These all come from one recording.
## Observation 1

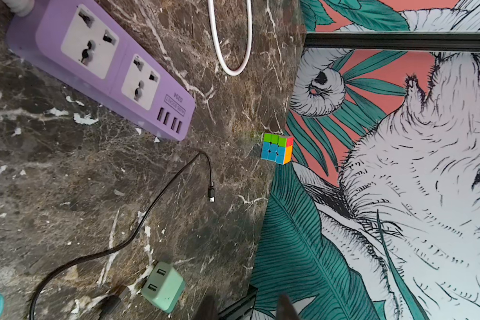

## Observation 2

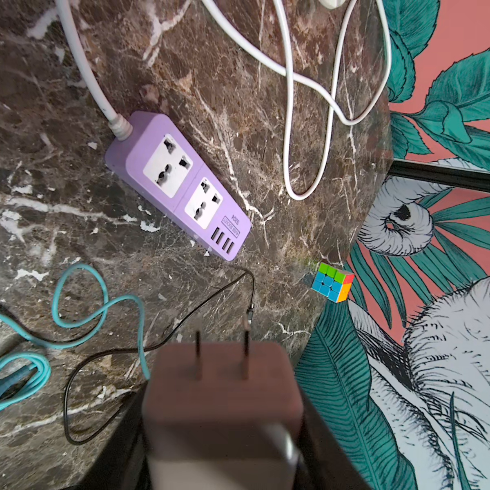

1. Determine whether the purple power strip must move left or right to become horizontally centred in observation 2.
right
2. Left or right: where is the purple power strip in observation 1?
left
